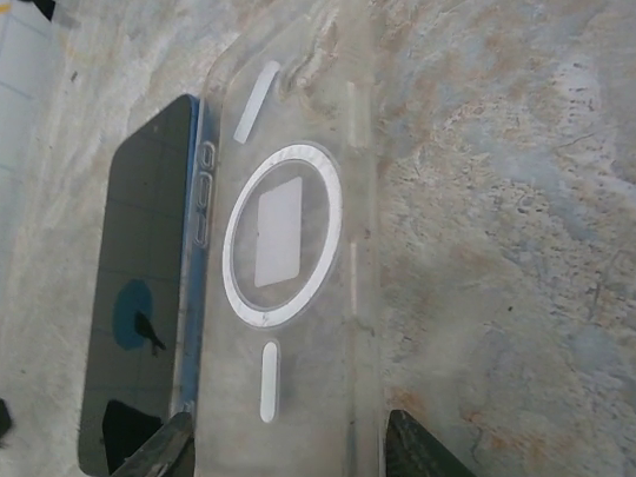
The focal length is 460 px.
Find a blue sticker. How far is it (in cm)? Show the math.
Location: (133, 298)
Edge pixels: (128, 349), (136, 279)
Size in the image = sqrt((136 - 128)**2 + (349 - 279)**2) = 70 px
Physical size ~ 2.7 cm
Distance from the camera = focal length * physical size / size in the image = 460 * 2.7 / 70 = 17.7 cm
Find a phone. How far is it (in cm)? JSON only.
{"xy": [137, 345], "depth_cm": 16.9}
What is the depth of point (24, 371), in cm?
27.3
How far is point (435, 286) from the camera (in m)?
0.102
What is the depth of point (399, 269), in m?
0.109
